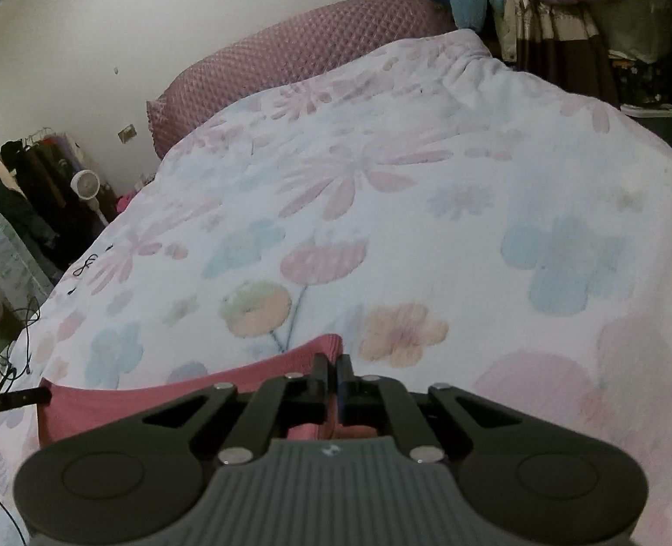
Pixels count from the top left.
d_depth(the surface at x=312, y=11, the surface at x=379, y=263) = 0.99 meters
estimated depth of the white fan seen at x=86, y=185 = 1.81 meters
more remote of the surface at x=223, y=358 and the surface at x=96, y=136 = the surface at x=96, y=136
